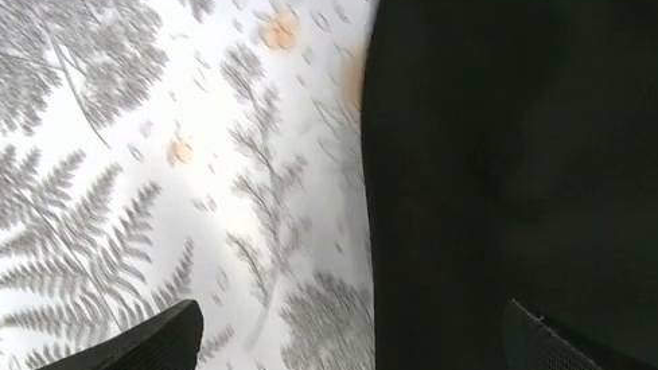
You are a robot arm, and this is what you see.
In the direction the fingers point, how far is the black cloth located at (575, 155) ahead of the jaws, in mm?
Approx. 87 mm
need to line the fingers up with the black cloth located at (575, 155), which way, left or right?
Right
